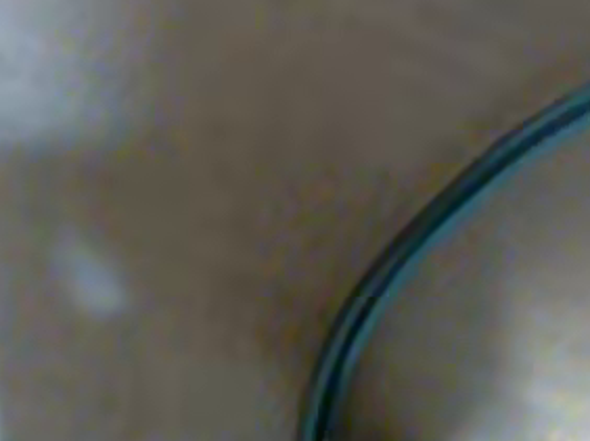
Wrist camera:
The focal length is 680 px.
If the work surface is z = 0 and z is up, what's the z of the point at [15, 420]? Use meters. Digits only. 0.00
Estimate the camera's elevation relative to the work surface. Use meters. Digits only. 0.09
